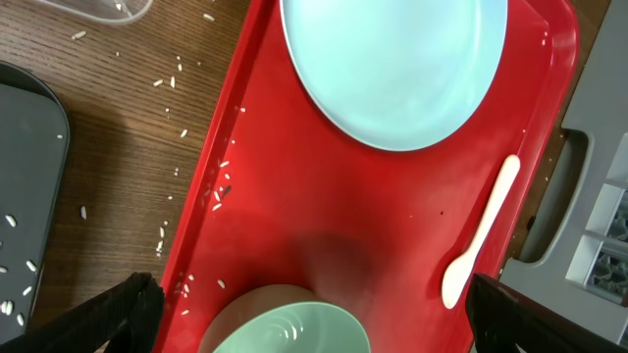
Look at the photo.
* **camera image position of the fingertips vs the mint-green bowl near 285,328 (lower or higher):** higher
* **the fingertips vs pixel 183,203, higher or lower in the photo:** lower
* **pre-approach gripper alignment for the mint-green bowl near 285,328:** left by 2.1 centimetres, down by 13.2 centimetres
